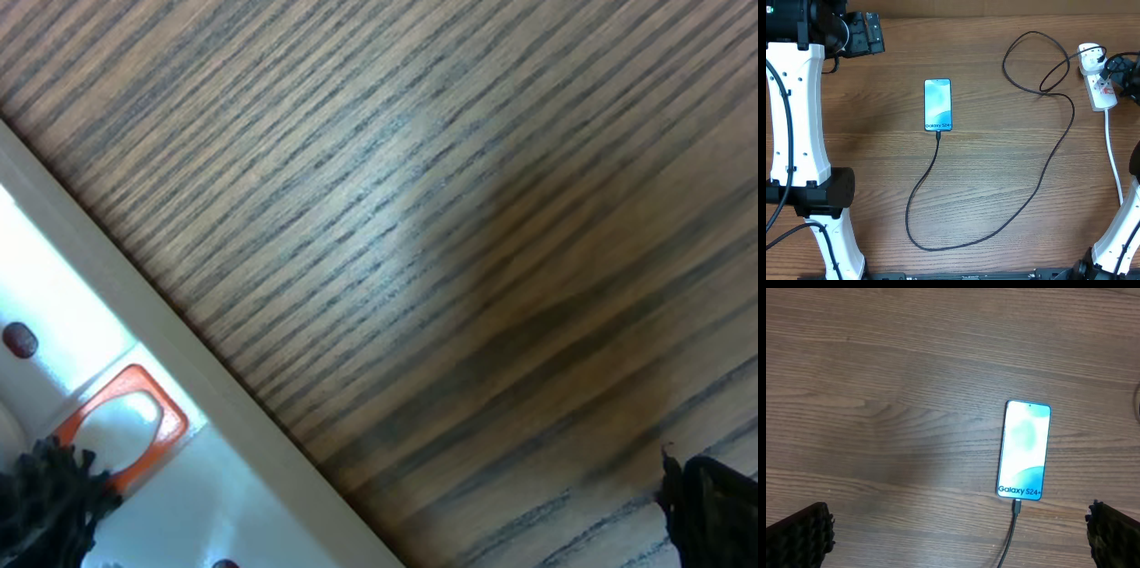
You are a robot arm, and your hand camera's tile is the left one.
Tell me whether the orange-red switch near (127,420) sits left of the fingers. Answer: yep
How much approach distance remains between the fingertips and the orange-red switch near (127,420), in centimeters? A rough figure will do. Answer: 1
